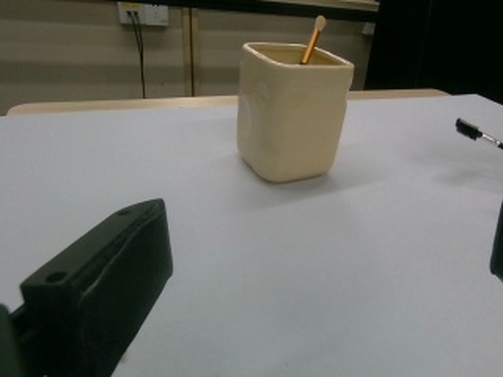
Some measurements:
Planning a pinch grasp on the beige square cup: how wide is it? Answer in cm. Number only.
9.8

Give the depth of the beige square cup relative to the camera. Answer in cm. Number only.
27.6

